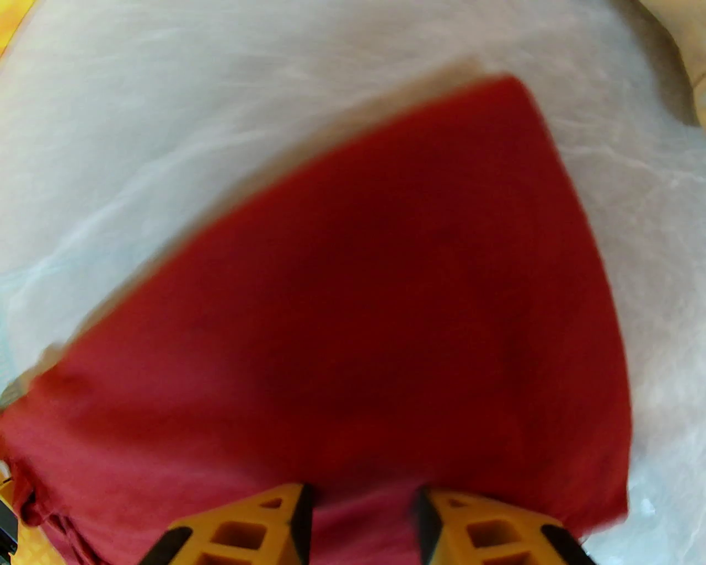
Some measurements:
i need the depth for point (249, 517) 6.7 centimetres
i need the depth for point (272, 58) 7.2 centimetres
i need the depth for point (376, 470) 8.6 centimetres
